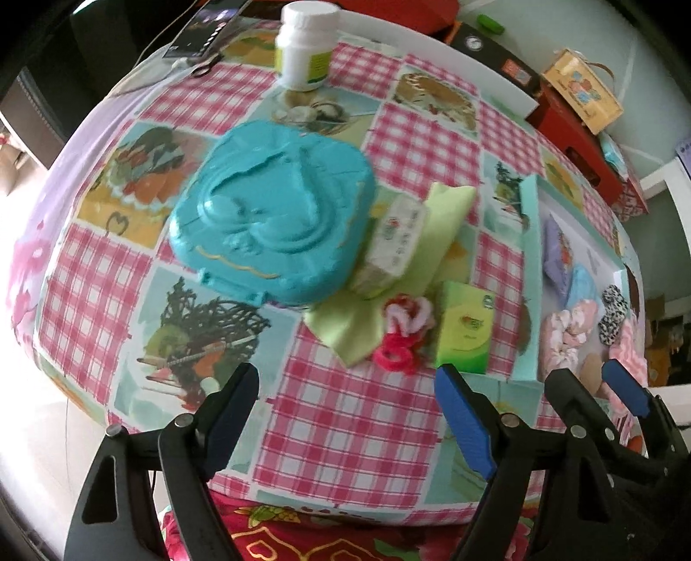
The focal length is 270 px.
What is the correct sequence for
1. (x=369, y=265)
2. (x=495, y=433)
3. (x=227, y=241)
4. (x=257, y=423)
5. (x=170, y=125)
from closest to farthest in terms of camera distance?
(x=495, y=433) → (x=227, y=241) → (x=369, y=265) → (x=257, y=423) → (x=170, y=125)

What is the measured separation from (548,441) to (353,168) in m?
0.130

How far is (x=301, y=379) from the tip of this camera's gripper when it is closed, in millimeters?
48

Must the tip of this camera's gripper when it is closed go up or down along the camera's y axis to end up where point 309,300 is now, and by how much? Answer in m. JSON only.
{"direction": "up", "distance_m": 0.033}

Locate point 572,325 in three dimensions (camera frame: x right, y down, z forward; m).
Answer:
(0.217, 0.027, 0.183)

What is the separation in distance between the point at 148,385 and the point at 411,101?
1.228 ft

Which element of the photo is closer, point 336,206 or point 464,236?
point 336,206

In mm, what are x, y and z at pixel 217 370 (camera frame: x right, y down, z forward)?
(-83, 49, 155)

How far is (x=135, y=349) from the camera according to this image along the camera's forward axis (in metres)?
0.144

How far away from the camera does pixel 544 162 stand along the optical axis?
0.280 m

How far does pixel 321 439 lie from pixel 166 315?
0.136 m

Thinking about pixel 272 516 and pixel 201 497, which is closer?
pixel 201 497

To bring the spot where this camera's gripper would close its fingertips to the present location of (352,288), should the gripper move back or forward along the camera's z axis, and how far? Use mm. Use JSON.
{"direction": "forward", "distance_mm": 45}

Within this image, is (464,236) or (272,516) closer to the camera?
(272,516)

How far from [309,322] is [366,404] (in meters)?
0.068

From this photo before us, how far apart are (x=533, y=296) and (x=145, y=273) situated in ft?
1.038

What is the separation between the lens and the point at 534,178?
0.217 metres

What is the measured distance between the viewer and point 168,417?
0.452 ft

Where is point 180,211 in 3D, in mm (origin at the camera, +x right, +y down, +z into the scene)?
(-67, -35, 90)

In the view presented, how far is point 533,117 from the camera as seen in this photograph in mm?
345

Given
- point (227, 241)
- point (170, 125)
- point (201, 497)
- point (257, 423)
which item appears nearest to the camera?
point (201, 497)

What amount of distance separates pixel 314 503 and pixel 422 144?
0.323m

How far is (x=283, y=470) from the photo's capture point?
0.474ft

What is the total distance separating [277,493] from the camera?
13.9 cm

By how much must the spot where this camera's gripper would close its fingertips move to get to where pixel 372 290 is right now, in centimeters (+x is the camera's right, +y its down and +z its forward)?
(1.7, -3.9, 3.0)

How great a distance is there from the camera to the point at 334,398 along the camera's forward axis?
16.6 cm

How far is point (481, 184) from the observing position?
0.762ft
